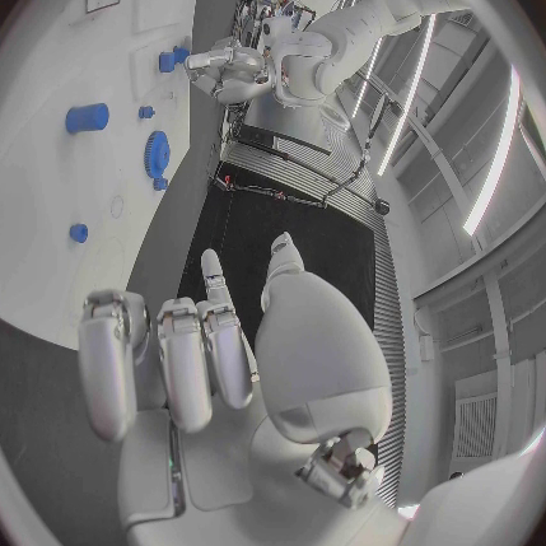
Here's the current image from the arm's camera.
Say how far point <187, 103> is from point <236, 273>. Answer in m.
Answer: 0.65
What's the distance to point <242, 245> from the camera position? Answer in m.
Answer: 0.89
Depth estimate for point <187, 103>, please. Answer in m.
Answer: 0.26
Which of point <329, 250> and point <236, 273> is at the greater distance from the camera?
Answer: point <329, 250>
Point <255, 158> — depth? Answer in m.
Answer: 1.01
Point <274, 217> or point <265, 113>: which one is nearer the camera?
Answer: point <265, 113>
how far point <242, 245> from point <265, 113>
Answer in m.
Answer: 0.52
